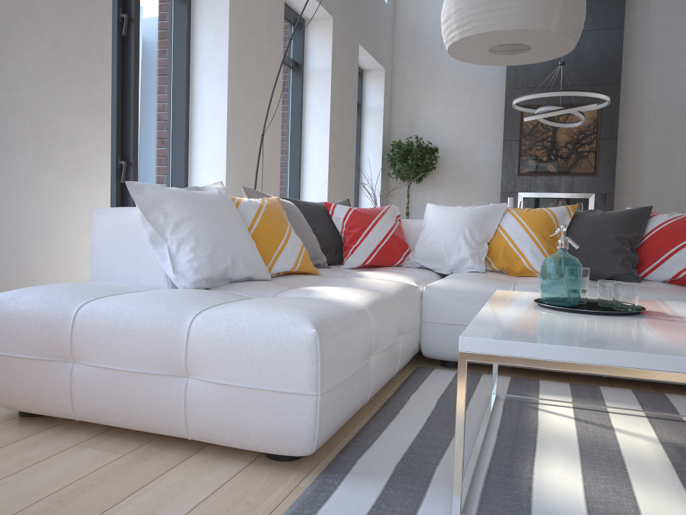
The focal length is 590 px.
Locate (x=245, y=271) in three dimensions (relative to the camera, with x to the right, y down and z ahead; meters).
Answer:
(-0.40, 0.06, 2.43)

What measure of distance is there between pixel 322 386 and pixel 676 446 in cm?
120

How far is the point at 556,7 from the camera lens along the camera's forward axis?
2292 millimetres

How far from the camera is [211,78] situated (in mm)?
4648

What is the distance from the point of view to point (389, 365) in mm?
2278

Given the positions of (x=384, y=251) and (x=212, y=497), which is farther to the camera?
(x=384, y=251)

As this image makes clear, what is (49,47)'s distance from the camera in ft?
9.72

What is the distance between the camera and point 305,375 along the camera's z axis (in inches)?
62.2

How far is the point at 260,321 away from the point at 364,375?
18.4 inches

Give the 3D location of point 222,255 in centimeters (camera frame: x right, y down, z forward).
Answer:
(-47, -1, 231)

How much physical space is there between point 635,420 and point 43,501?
1.91 metres

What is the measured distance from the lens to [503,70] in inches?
345

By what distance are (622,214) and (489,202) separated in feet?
18.9

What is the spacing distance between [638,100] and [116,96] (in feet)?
23.2

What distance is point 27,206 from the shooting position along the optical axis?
2.88 m

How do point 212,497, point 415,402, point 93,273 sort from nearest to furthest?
point 212,497, point 415,402, point 93,273

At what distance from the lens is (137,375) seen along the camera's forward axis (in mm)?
1755

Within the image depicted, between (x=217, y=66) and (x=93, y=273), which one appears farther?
(x=217, y=66)

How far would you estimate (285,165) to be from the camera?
6790mm

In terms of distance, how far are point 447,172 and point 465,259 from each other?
19.6 ft

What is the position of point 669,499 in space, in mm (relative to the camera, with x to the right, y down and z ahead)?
(836, 618, 1521)

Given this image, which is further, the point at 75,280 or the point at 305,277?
the point at 75,280

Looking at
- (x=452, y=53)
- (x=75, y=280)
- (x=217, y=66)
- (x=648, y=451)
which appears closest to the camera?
(x=648, y=451)
